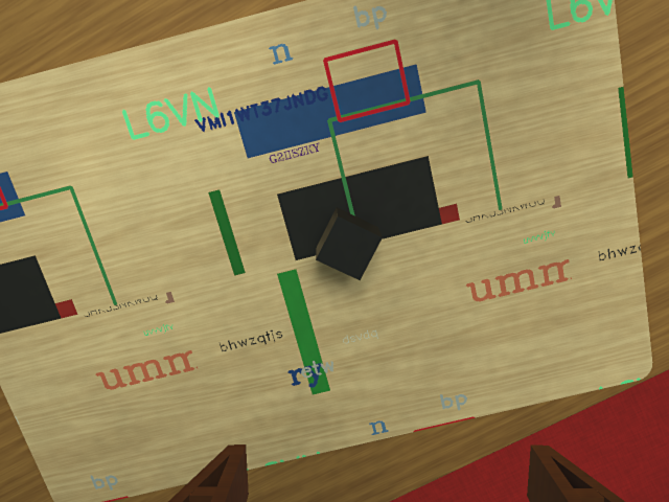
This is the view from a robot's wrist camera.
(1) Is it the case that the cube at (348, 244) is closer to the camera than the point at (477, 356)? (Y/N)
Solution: Y.
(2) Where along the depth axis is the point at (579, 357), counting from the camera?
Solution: Approximately 41.7 cm.
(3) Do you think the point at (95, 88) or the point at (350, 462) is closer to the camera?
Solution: The point at (95, 88) is closest.
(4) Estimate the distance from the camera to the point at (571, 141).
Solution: 37.4 cm, roughly.
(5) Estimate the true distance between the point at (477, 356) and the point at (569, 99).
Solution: The distance is about 19.7 cm.
